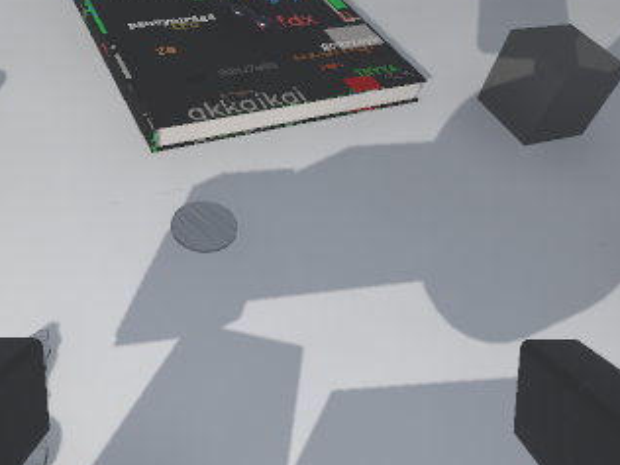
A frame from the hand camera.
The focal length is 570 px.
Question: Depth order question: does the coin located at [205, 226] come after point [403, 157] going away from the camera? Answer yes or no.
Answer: No

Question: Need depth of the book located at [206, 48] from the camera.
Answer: 0.276 meters

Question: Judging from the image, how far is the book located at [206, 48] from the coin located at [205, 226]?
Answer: 0.108 meters

